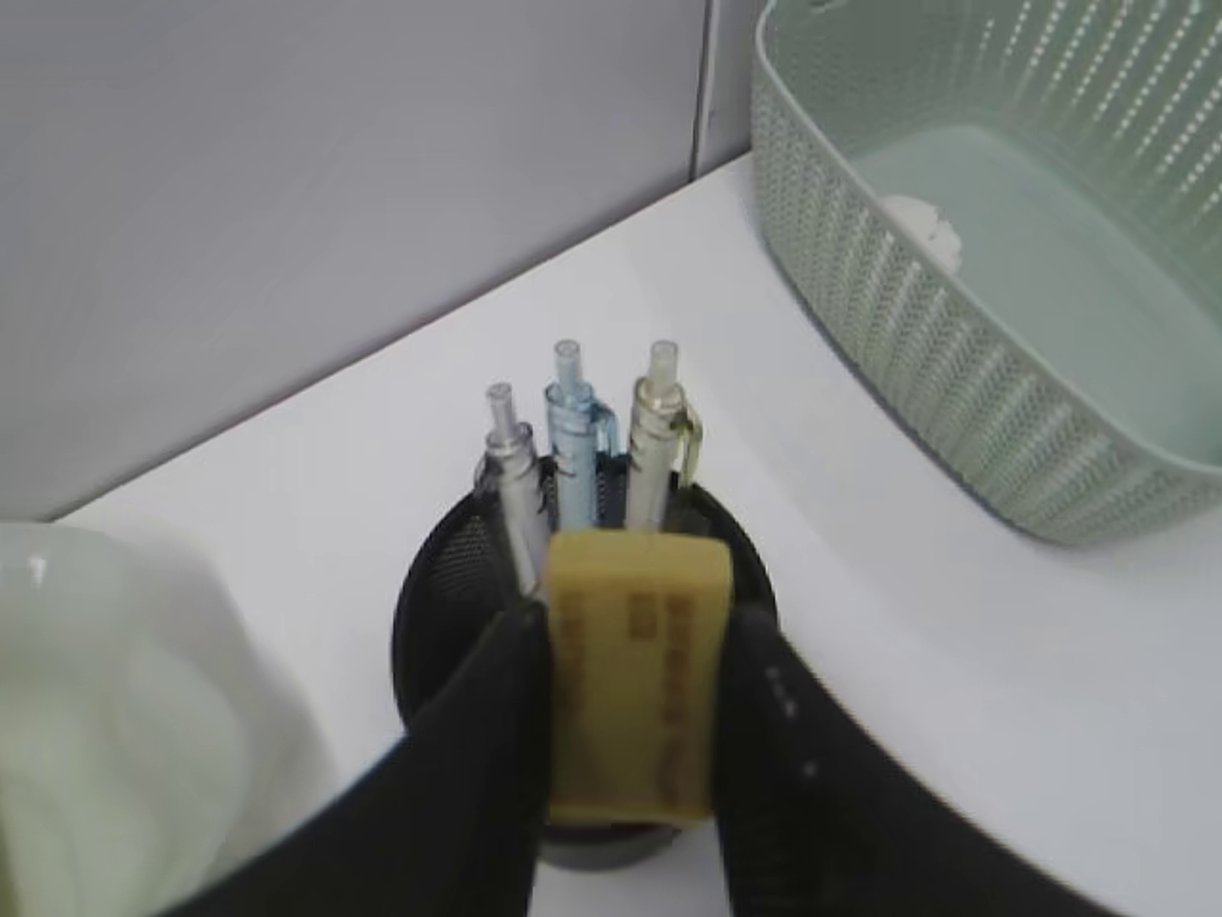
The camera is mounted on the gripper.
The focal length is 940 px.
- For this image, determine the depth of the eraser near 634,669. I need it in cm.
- 10.5 cm
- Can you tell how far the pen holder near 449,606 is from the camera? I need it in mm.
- 211 mm
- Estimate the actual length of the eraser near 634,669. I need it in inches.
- 1.4 in
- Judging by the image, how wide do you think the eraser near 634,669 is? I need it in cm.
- 1.8 cm
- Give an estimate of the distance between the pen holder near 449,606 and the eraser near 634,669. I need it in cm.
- 11.5 cm
